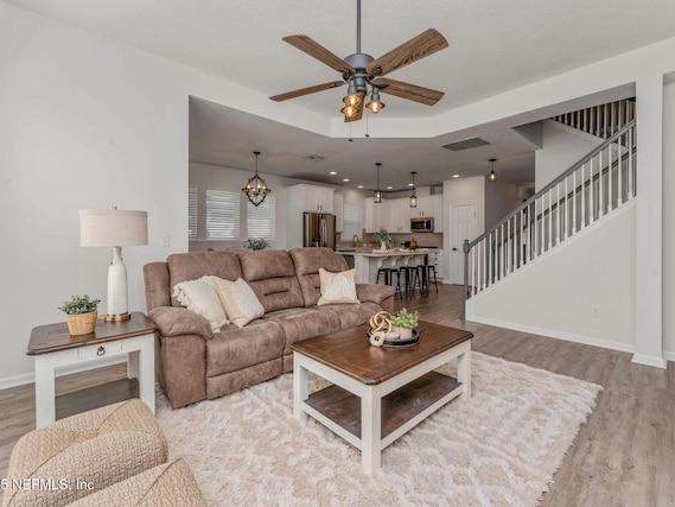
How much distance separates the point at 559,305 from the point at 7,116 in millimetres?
5721

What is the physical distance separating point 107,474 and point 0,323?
2.45 m

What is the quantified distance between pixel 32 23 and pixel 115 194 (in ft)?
4.72

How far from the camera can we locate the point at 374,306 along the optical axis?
3.57m

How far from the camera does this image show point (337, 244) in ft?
30.0

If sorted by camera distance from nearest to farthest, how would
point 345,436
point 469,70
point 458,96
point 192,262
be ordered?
point 345,436 → point 192,262 → point 469,70 → point 458,96

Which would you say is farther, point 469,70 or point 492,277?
point 492,277

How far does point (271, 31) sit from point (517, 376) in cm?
366

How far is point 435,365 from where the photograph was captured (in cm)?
212

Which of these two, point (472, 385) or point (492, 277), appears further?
point (492, 277)

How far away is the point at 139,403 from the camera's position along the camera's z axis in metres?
1.57

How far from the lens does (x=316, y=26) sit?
2815mm

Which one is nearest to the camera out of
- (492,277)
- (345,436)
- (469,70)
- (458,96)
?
(345,436)

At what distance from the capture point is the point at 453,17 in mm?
2682

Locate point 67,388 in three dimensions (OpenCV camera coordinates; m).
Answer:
(-2.17, 1.09, 2.70)

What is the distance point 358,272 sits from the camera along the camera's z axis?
6.36m

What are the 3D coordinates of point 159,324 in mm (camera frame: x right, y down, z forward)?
(-1207, 483, 2273)

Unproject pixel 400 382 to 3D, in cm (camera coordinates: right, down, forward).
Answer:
(36, 73, 186)

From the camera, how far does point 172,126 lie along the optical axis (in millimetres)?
3445

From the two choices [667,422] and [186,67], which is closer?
[667,422]

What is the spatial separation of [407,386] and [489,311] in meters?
2.87

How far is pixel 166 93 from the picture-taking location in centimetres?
342

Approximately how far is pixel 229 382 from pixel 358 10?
9.11 feet
